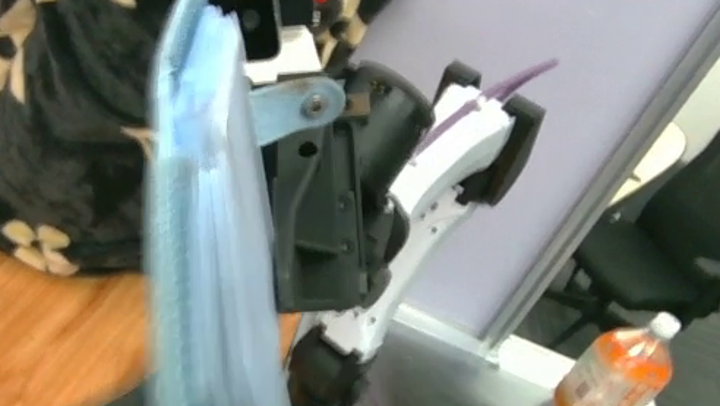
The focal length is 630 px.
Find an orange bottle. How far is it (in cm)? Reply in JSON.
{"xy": [621, 373], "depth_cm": 83.5}
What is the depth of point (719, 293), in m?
2.176
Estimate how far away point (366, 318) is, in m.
0.639
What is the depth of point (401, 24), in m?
0.779
